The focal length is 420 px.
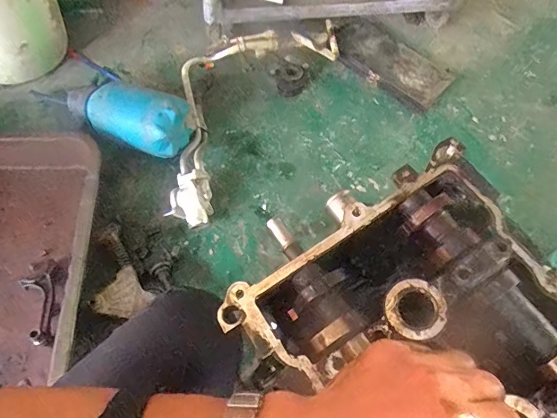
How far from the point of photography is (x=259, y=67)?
1.06 m

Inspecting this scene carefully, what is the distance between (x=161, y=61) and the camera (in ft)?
3.78

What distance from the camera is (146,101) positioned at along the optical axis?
0.84 metres

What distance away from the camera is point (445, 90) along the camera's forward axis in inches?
42.53

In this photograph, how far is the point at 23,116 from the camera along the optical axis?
1.02m

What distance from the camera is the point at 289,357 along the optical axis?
287 millimetres

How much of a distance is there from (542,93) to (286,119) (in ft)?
2.27

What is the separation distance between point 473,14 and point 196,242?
1037mm

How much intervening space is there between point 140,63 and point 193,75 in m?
0.20

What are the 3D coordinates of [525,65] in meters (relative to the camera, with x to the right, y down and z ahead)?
(0.677, -0.394, 1.164)

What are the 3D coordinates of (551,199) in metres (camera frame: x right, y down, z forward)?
(0.629, -0.021, 0.978)

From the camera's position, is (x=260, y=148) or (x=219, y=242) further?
(x=260, y=148)

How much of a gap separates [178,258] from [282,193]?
269mm

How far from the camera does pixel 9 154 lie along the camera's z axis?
88.5cm

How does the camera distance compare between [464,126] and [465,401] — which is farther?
[464,126]

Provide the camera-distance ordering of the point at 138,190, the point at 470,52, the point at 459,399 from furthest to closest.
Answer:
1. the point at 470,52
2. the point at 138,190
3. the point at 459,399

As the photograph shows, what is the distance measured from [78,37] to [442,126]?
100.6cm

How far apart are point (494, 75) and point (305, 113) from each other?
538mm

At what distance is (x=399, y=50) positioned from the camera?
1.12m

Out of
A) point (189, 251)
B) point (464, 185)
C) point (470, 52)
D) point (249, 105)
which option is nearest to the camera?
point (464, 185)

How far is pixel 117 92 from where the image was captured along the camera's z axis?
35.31 inches

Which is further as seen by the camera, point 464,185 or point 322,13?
point 322,13

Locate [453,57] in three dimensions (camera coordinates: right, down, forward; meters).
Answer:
(0.475, -0.411, 1.148)
